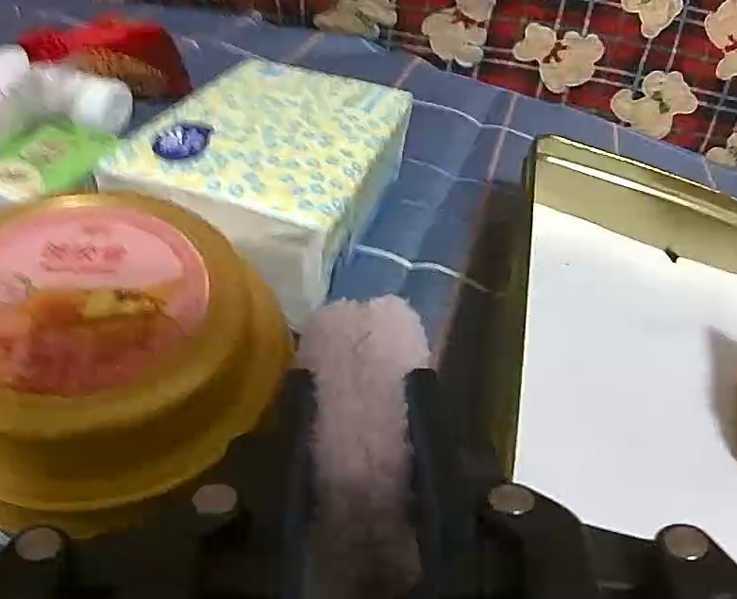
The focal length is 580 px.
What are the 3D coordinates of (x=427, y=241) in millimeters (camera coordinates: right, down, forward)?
(28, -27, 274)

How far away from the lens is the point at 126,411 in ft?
0.38

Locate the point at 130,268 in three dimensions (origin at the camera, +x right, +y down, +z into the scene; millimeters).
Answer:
(-65, -7, 150)

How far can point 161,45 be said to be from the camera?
0.29m

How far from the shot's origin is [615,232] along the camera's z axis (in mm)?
289

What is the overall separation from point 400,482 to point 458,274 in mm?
159

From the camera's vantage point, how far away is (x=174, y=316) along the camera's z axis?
13.9cm

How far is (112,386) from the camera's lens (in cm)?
11.9

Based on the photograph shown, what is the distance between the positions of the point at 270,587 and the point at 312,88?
229mm

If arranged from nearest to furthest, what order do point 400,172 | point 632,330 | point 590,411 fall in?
point 590,411 → point 632,330 → point 400,172

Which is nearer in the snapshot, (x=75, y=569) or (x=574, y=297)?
(x=75, y=569)

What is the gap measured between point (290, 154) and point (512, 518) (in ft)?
0.53

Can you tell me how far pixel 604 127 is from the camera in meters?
0.44

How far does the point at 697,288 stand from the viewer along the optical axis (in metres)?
0.27

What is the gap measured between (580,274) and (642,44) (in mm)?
283

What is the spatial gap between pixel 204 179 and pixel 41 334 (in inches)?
3.30

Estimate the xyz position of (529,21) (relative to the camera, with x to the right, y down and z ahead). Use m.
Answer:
(0.137, -0.230, 0.433)

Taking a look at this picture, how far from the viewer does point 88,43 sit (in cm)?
28.4

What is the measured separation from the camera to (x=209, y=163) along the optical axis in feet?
0.64

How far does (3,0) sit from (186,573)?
673 mm

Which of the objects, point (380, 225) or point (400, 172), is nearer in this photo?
point (380, 225)

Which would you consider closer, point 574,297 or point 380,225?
point 574,297

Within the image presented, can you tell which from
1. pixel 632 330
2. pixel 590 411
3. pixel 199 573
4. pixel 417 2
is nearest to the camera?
pixel 199 573
